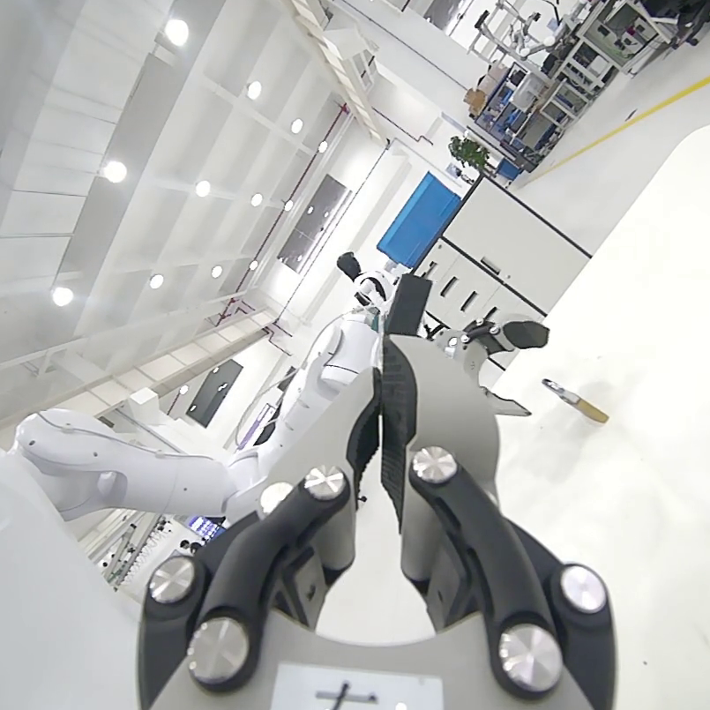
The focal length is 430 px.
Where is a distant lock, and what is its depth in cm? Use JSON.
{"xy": [577, 399], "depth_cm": 39.5}
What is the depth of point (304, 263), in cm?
596.2
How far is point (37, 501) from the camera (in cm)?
39.4
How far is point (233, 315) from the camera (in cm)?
612.6
